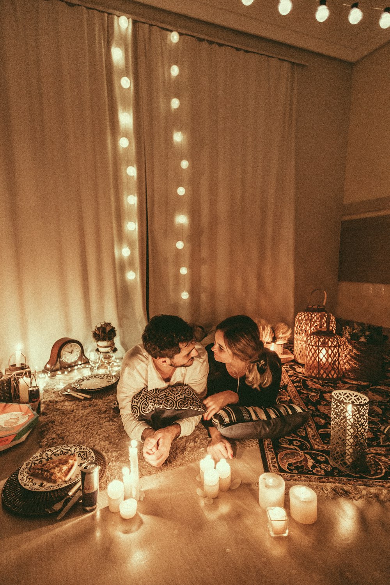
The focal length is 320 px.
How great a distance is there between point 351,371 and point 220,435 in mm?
1299

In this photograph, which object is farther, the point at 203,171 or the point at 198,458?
the point at 203,171

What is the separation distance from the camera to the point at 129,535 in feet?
3.33

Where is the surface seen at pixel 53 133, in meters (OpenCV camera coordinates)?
(-1.06, -1.19, 2.37)

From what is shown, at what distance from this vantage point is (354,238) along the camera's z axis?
11.2 ft

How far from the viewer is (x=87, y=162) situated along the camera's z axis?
8.21 feet

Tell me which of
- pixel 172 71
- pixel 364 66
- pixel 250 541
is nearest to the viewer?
pixel 250 541

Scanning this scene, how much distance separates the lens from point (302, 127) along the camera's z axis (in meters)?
3.31

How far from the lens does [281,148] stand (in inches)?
124

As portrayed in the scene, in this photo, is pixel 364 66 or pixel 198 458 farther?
pixel 364 66

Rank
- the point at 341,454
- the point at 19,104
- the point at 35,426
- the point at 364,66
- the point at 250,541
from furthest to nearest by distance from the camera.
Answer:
the point at 364,66
the point at 19,104
the point at 35,426
the point at 341,454
the point at 250,541

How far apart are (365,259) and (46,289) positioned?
306 cm

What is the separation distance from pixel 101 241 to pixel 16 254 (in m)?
0.63

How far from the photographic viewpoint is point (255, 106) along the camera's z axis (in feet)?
9.95

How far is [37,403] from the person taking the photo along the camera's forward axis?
1.80 m

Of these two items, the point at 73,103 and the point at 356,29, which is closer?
the point at 73,103

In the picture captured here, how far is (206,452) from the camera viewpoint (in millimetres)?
1451

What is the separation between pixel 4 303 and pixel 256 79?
2955mm

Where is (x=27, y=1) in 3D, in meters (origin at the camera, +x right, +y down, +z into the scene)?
(-1.17, -2.04, 2.22)

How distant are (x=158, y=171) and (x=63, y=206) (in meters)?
0.85

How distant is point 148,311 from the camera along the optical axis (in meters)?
2.87

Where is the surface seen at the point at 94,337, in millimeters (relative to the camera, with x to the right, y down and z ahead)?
(-775, 348, 2447)

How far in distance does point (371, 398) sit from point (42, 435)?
1923mm
